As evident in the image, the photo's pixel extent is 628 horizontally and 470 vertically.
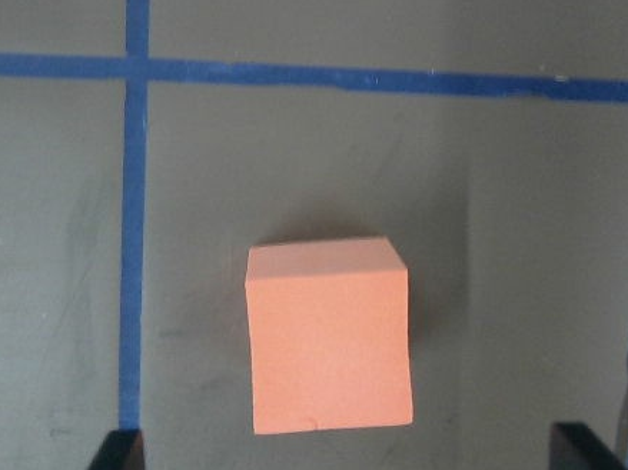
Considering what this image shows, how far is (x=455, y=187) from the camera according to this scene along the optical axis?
29.3cm

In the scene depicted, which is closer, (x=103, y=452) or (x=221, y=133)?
(x=103, y=452)

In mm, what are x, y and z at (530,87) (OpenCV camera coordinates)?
(93, -63, 285)

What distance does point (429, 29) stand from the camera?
0.280 metres

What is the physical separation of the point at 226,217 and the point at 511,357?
0.474 ft

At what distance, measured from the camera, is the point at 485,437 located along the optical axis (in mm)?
317

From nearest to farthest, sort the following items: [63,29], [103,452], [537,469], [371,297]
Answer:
1. [103,452]
2. [371,297]
3. [63,29]
4. [537,469]

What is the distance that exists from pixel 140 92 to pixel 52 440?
0.167 m

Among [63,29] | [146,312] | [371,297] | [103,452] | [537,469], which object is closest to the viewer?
[103,452]

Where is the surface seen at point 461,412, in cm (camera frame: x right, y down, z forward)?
(6.8, 8.2, 31.4)

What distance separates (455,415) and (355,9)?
18.9 cm

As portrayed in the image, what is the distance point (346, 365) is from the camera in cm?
24.6

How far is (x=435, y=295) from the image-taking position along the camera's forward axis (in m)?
0.303

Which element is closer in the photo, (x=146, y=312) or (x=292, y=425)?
(x=292, y=425)

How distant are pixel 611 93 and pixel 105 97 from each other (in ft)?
0.716

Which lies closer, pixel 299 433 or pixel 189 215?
pixel 189 215

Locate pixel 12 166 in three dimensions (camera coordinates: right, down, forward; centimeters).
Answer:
(-13.2, -3.0, 28.5)

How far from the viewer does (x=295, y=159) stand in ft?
0.947

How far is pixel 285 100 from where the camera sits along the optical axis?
284 mm

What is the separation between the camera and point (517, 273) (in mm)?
302

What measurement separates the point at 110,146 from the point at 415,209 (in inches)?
5.36

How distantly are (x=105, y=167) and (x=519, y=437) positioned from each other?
0.743 ft

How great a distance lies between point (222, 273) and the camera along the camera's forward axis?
29.8 cm
